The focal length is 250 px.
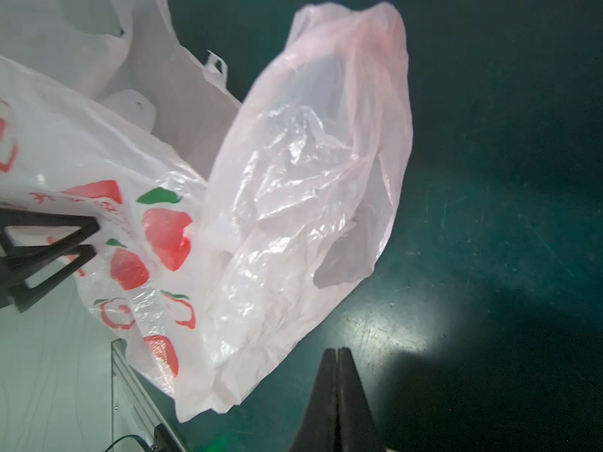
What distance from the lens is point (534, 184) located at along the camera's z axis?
11.7 centimetres

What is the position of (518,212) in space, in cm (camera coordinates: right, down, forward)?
(11.7, -0.7, 12.2)

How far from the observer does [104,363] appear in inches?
24.40

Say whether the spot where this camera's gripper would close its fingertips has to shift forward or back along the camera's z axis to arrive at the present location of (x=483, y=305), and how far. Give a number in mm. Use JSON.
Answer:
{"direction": "forward", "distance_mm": 43}

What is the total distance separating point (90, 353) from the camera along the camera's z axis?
58.9cm

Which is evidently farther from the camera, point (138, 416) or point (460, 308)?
point (138, 416)

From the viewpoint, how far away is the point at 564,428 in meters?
0.12

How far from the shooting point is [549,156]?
0.366 feet

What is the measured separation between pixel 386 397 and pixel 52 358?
0.64m

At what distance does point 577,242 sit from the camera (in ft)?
0.35

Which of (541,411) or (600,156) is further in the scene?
(541,411)

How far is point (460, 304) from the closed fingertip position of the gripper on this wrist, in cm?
10.0

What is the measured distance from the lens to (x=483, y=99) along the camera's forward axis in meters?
0.13

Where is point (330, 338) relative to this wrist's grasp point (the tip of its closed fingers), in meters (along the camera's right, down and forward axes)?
(0.015, 0.040, 0.120)

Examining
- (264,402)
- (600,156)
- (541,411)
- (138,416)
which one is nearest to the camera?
(600,156)

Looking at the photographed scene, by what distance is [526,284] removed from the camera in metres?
0.12

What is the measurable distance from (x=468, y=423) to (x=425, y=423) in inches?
1.13

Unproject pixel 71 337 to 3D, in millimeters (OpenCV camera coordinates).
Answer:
(-432, 198, 551)

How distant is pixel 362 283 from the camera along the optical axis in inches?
7.45

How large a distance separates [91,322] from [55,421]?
0.707 ft

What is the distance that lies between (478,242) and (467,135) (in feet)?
0.19

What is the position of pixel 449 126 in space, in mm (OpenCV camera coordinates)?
(89, -56, 140)

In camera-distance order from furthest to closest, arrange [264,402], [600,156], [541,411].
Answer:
[264,402], [541,411], [600,156]

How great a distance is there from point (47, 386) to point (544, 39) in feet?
2.74

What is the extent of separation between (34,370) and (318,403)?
69.6 cm

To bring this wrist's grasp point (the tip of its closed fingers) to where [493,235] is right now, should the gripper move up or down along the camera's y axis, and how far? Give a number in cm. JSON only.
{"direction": "up", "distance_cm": 4.3}

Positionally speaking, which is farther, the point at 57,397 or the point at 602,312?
the point at 57,397
